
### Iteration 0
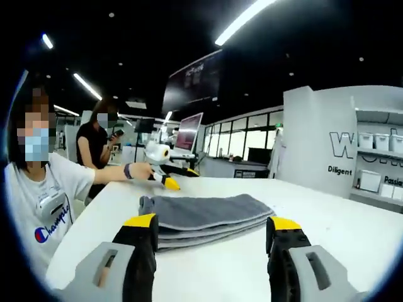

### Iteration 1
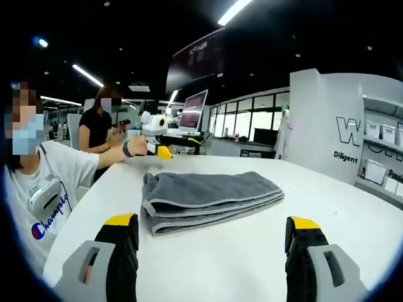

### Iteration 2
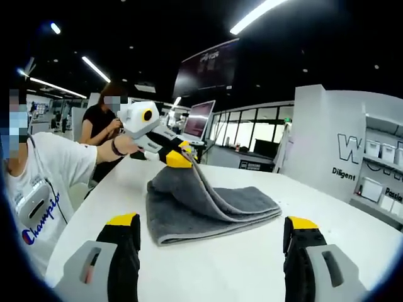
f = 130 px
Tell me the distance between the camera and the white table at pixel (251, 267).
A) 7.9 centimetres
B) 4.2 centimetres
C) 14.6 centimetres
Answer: C)
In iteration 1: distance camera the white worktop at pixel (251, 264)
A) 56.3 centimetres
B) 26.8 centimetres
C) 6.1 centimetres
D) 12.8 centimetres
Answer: D)
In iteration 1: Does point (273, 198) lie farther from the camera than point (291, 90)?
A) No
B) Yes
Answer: A)
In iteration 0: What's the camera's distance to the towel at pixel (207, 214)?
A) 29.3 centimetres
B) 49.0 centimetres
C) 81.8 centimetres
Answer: A)
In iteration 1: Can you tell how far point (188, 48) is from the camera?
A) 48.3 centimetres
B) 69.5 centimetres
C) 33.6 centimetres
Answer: B)
